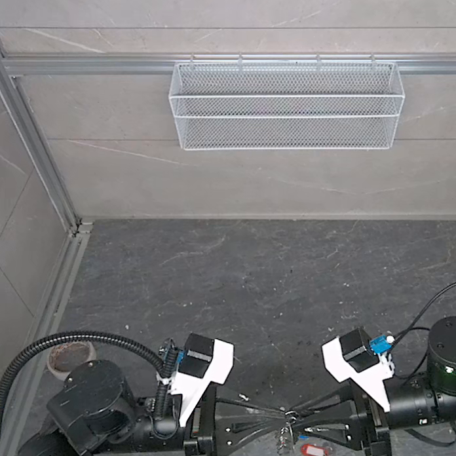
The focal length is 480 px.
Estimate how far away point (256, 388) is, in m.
0.94
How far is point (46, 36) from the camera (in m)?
0.90
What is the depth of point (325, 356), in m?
0.47
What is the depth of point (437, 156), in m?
1.12
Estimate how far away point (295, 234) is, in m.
1.20
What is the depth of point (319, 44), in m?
0.91
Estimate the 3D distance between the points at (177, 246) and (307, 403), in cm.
72.8
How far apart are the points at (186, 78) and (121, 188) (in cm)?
38.0
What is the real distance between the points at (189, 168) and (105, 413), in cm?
80.5
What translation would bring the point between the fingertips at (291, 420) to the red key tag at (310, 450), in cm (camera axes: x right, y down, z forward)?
4.3, 16.3, 32.3
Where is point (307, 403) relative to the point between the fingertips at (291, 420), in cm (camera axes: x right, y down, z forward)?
1.7, -2.0, -0.3
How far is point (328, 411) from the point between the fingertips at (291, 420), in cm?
5.0
